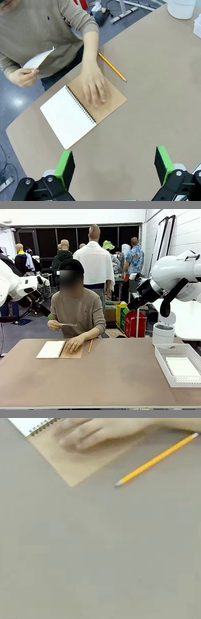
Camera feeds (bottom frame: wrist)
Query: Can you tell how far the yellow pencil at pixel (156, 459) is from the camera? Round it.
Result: ~59 cm.
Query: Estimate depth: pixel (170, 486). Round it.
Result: ~57 cm.
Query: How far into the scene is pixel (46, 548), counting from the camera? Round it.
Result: ~54 cm.
